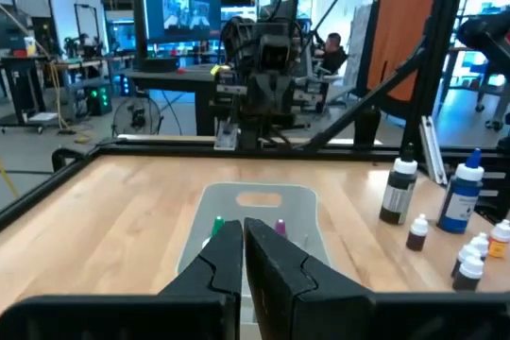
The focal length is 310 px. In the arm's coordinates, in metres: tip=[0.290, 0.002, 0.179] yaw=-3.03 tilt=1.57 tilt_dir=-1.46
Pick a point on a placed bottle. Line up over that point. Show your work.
Placed bottle: at (403, 176)
Going straight down, the gripper lands: below the image
Offset right in the image ≈ 0.258 m
Offset up in the image ≈ 0.306 m
Image right, in the arm's axes = (cos(yaw), sin(yaw)) = (cos(-3.03), sin(-3.03)) = (-0.994, -0.111)
Image up, in the arm's axes = (-sin(yaw), cos(yaw)) = (0.111, -0.994)
Move = offset right × image right + offset up × image up = 0.258 × (-0.994, -0.111) + 0.306 × (0.111, -0.994) = (-0.222, -0.333) m
Goal = tip + move = (0.290, 0.002) + (-0.222, -0.333) = (0.068, -0.331) m
Distance to move = √((-0.222)² + (-0.333)²) = 0.400 m
Already lined up (within 0.02 m)? 0.400 ≥ 0.02, so no
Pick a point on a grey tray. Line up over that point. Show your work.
Grey tray: at (297, 209)
Going straight down, the gripper lands: below the image
Offset right in the image ≈ 0.097 m
Offset up in the image ≈ 0.258 m
Image right, in the arm's axes = (cos(yaw), sin(yaw)) = (cos(-3.03), sin(-3.03)) = (-0.994, -0.111)
Image up, in the arm's axes = (-sin(yaw), cos(yaw)) = (0.111, -0.994)
Move = offset right × image right + offset up × image up = 0.097 × (-0.994, -0.111) + 0.258 × (0.111, -0.994) = (-0.068, -0.267) m
Goal = tip + move = (0.290, 0.002) + (-0.068, -0.267) = (0.222, -0.265) m
Distance to move = √((-0.068)² + (-0.267)²) = 0.276 m
Already lined up (within 0.02 m)? 0.276 ≥ 0.02, so no
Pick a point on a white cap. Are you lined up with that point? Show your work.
White cap: at (470, 269)
Going straight down, the gripper lands: below the image
Offset right in the image ≈ 0.262 m
Offset up in the image ≈ 0.170 m
Image right, in the arm's axes = (cos(yaw), sin(yaw)) = (cos(-3.03), sin(-3.03)) = (-0.994, -0.111)
Image up, in the arm's axes = (-sin(yaw), cos(yaw)) = (0.111, -0.994)
Move = offset right × image right + offset up × image up = 0.262 × (-0.994, -0.111) + 0.170 × (0.111, -0.994) = (-0.242, -0.198) m
Goal = tip + move = (0.290, 0.002) + (-0.242, -0.198) = (0.048, -0.196) m
Distance to move = √((-0.242)² + (-0.198)²) = 0.313 m
Lined up (within 0.02 m)? 0.313 ≥ 0.02, so no
